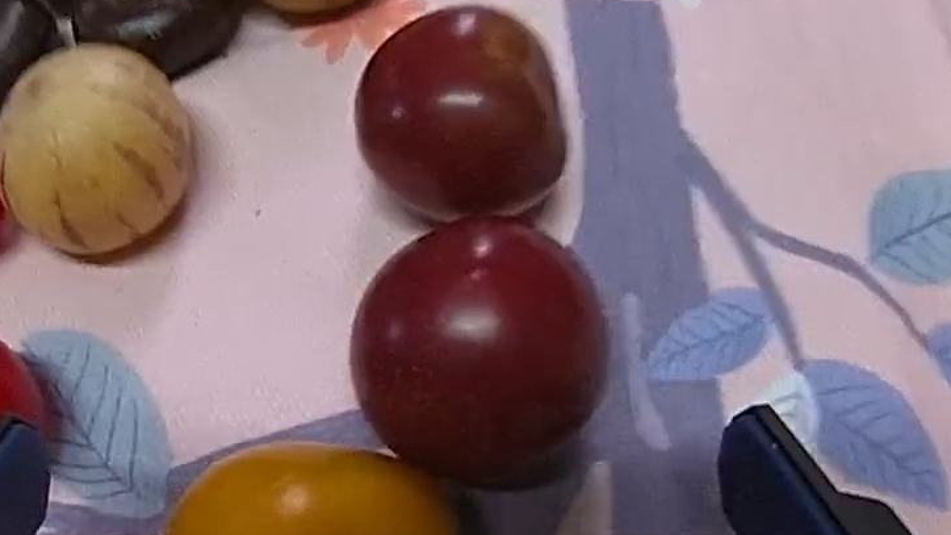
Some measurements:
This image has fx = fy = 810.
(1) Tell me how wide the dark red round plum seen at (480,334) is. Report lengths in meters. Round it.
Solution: 0.04 m
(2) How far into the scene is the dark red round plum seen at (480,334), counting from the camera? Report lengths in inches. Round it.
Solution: 4 in
